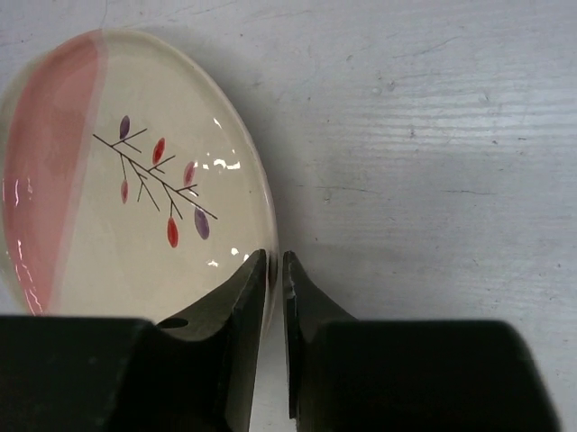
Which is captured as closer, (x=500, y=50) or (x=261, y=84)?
(x=500, y=50)

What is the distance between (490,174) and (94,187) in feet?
0.669

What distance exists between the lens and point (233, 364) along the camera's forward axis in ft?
0.243

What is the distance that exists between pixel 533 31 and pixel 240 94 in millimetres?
127

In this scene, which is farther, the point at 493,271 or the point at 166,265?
the point at 166,265

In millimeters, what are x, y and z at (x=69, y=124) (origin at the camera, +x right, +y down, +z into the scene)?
(-127, -56, 202)

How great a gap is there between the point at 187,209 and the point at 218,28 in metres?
0.095

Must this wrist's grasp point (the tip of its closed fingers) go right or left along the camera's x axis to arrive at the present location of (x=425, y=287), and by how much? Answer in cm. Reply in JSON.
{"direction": "right", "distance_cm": 6.8}

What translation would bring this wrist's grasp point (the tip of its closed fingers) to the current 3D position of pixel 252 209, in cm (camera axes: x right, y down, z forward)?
(-1.0, -2.2, 1.3)

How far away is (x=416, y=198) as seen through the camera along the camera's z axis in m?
0.154

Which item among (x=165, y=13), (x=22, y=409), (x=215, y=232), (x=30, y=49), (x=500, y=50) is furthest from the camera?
(x=30, y=49)

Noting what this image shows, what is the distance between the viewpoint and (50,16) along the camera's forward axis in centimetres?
22.6

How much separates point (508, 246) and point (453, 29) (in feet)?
0.296

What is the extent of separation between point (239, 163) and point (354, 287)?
0.265 ft

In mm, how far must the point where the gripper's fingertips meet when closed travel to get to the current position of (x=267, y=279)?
12

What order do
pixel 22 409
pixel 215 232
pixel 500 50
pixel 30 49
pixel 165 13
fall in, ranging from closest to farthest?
pixel 22 409 → pixel 500 50 → pixel 215 232 → pixel 165 13 → pixel 30 49

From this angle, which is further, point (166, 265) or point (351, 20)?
point (166, 265)

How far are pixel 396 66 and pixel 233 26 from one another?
0.085m

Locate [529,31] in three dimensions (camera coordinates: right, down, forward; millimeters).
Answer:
(90, -71, 130)

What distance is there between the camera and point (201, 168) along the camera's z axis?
16.8 cm

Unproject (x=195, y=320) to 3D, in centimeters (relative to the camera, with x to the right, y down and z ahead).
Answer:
(-2.0, 2.2, 7.7)

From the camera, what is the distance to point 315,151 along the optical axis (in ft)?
0.556

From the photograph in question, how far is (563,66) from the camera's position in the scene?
0.128 meters

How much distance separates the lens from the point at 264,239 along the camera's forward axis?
0.163 metres

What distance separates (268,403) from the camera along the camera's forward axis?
0.202 metres

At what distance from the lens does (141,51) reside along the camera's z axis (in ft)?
0.566

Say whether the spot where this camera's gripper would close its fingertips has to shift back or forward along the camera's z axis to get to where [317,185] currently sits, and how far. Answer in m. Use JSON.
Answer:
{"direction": "forward", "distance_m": 0.022}
